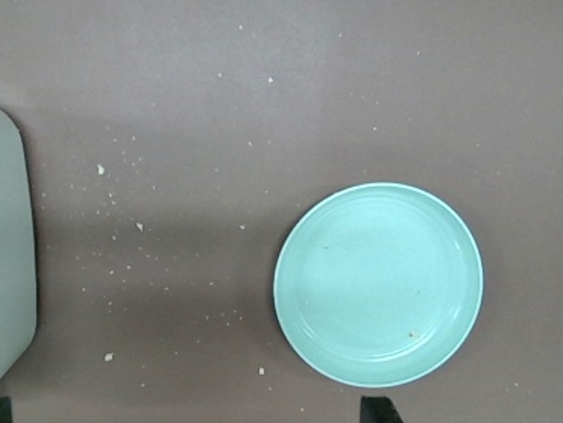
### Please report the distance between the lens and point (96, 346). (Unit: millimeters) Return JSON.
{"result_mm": 569}

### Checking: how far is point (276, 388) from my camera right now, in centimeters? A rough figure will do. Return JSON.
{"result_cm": 60}

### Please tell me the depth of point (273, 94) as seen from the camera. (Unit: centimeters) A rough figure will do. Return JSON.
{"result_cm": 55}

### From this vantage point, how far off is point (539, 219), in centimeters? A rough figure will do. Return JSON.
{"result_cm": 60}

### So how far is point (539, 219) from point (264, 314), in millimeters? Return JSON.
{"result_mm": 284}

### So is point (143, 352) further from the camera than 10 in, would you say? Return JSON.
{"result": true}

